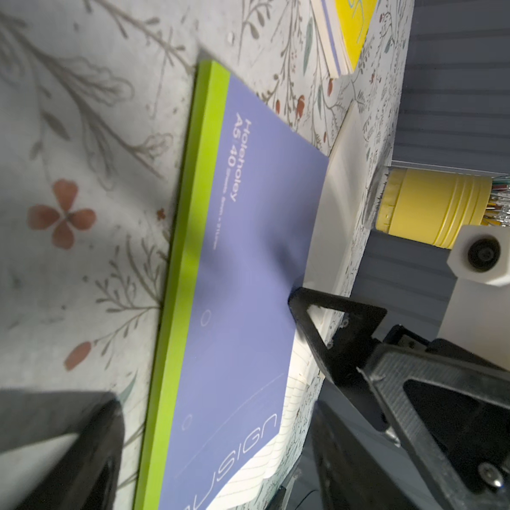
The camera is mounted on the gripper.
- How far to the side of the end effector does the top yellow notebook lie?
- right: 72 mm
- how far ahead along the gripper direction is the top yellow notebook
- 133 mm
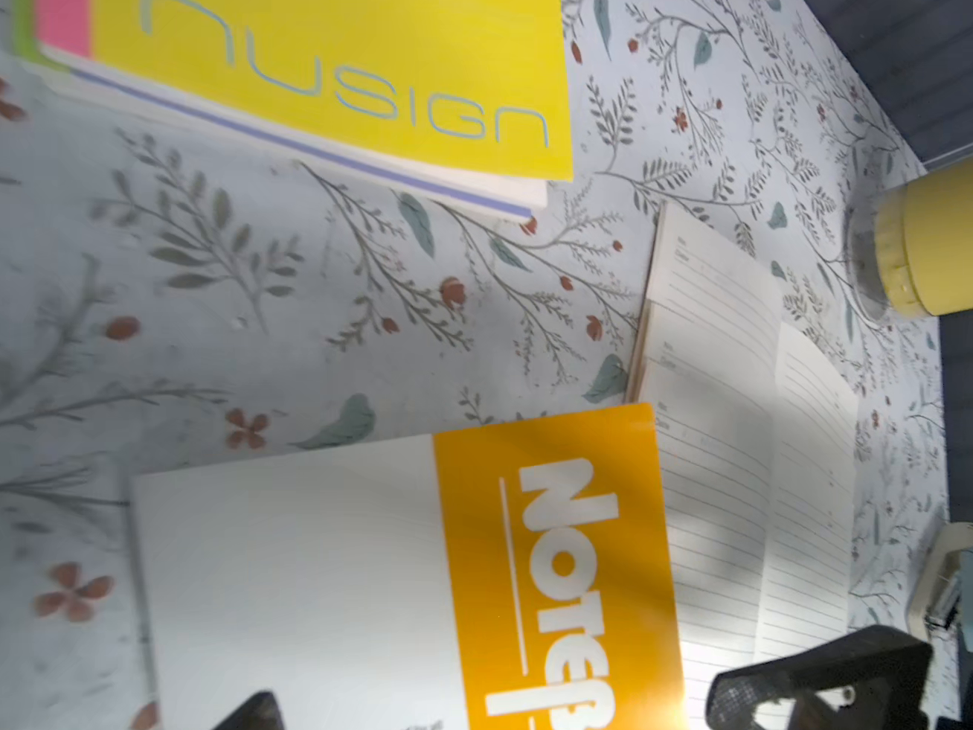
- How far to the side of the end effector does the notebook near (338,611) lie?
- left: 54 mm
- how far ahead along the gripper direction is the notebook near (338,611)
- 40 mm
